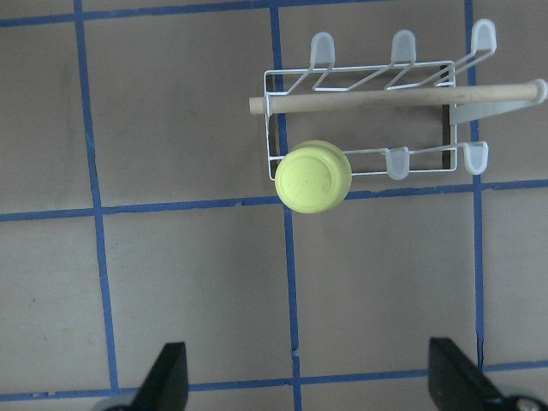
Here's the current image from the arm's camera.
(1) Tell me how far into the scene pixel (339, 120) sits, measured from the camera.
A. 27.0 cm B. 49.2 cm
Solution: B. 49.2 cm
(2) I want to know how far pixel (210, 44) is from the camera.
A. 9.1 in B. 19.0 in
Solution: B. 19.0 in
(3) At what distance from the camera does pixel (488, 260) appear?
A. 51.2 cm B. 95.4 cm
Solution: A. 51.2 cm
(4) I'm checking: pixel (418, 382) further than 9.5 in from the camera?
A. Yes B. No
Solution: A. Yes
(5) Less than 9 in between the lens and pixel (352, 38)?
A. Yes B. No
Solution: B. No
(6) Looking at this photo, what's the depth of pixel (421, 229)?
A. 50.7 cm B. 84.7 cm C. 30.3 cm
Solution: A. 50.7 cm
